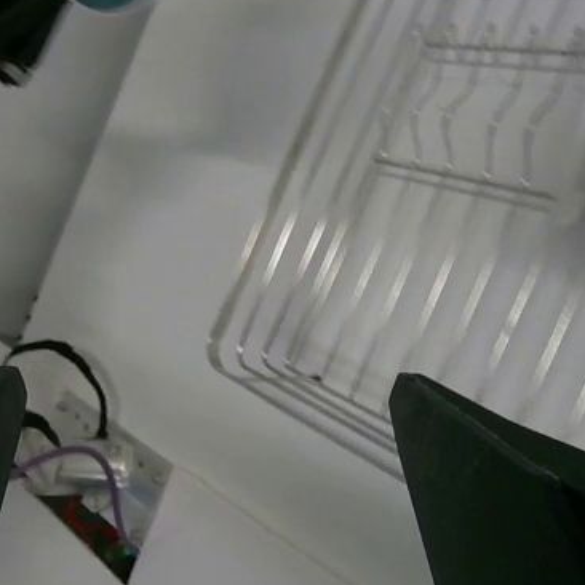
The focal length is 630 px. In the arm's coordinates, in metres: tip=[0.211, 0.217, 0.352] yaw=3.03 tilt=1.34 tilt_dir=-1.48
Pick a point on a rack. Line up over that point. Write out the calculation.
Rack: at (459, 222)
Where the gripper would land: (569, 492)
Error right in the picture ≈ -0.033 m
Error up in the picture ≈ 0.207 m
Picture right, in the arm's axes = (cos(yaw), sin(yaw)) = (cos(3.03), sin(3.03)) = (-0.994, 0.111)
Picture up, in the arm's axes = (-sin(yaw), cos(yaw)) = (-0.111, -0.994)
Move = error right * picture right + error up * picture up = -0.033 * (-0.994, 0.111) + 0.207 * (-0.111, -0.994) = (0.010, -0.209) m
Goal = tip + move = (0.211, 0.217) + (0.010, -0.209) = (0.221, 0.008) m
Distance to move = sqrt(0.010^2 + (-0.209)^2) = 0.209 m
Lined up before moving (within 0.02 m)? 0.209 >= 0.02, so no
